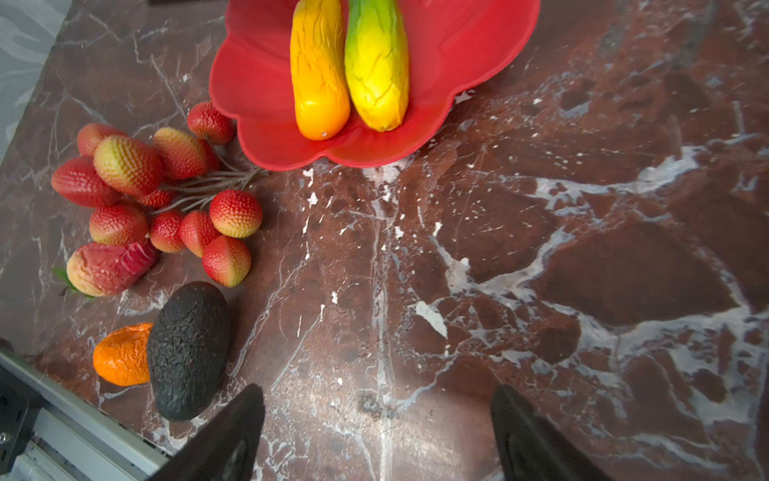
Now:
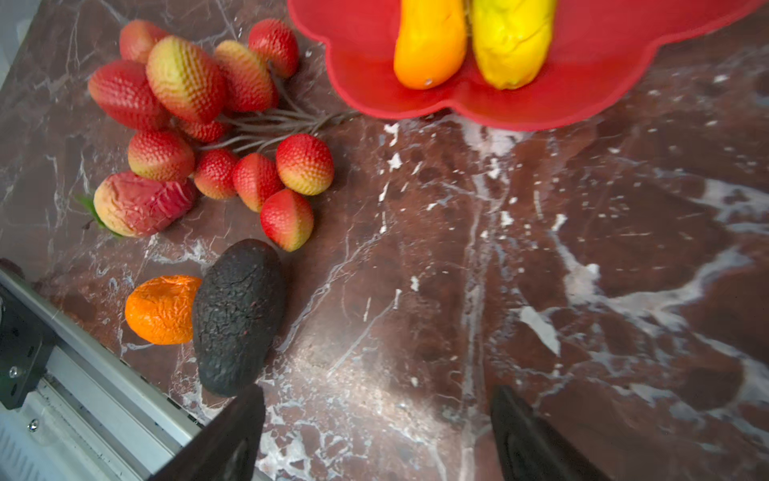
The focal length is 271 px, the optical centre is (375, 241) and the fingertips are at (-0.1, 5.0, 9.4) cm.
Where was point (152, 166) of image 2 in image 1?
[109, 234]
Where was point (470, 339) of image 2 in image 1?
[380, 337]
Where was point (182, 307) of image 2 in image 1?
[142, 349]
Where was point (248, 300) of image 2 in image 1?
[191, 332]
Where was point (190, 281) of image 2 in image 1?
[150, 326]
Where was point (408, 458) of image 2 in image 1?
[340, 450]
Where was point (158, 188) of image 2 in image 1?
[121, 251]
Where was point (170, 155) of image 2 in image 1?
[123, 223]
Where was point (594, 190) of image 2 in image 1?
[459, 199]
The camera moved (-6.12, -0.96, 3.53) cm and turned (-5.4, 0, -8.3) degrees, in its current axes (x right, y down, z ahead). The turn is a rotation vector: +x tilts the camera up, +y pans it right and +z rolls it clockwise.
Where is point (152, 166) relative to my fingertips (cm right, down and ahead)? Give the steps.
Same point in image 1: (109, 234)
Lens distortion: small
Corrected for the turn = (109, 234) rotated by (5.4, 0, 8.3) degrees = (111, 169)
Parallax in x = 111 - 152 = -41 px
Pixels from centre = 111 - 375 = -264 px
Depth = (focal length · move right - pixels from centre · move ahead) / parallax = (271 · (-6.12) - (-264) · 3.53) / (-41) = (-1658.52 - (-931.92)) / (-41) = -726.6 / (-41) = 17.7 cm
Right of the camera ≈ -14.5 cm
Down from the camera ≈ -4.6 cm
Offset = (right, down, depth) - fingertips = (-14.5, -4.6, 17.7) - (-0.1, 5.0, 9.4) = (-14.4, -9.6, 8.3) cm
Between the fingers? no
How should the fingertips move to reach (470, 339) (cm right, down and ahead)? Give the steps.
Same point in image 1: (380, 337)
Lens distortion: small
Corrected for the turn = (380, 337) rotated by (5.4, 0, 8.3) degrees = (368, 309)
Parallax in x = 368 - 470 = -102 px
Pixels from centre = 368 - 375 = -7 px
Depth = (focal length · move right - pixels from centre · move ahead) / parallax = (271 · (-6.12) - (-7) · 3.53) / (-102) = (-1658.52 - (-24.71)) / (-102) = -1633.81 / (-102) = 16.0 cm
Right of the camera ≈ 5.7 cm
Down from the camera ≈ 5.5 cm
Offset = (right, down, depth) - fingertips = (5.7, 5.5, 16.0) - (-0.1, 5.0, 9.4) = (5.8, 0.5, 6.6) cm
Between the fingers? no
